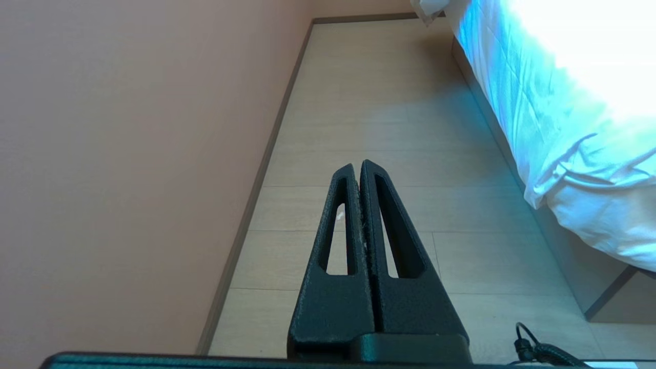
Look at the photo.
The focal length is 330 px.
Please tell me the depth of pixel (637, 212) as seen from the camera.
47.5 centimetres.
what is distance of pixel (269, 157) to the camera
128.3 centimetres.
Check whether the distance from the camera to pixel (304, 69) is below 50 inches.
No.
